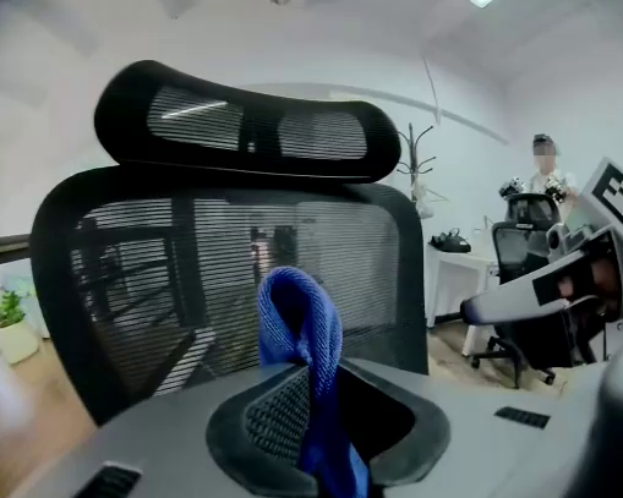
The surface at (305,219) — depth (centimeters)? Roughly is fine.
Roughly 24 centimeters from the viewpoint.

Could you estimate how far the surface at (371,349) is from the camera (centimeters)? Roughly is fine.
Roughly 25 centimeters.

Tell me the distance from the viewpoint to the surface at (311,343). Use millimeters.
Close to 94 millimeters.

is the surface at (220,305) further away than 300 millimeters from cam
No.

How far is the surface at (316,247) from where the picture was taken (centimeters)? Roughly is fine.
About 24 centimeters from the camera.

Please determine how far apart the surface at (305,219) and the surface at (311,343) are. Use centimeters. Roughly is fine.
Straight line: 17 centimeters.

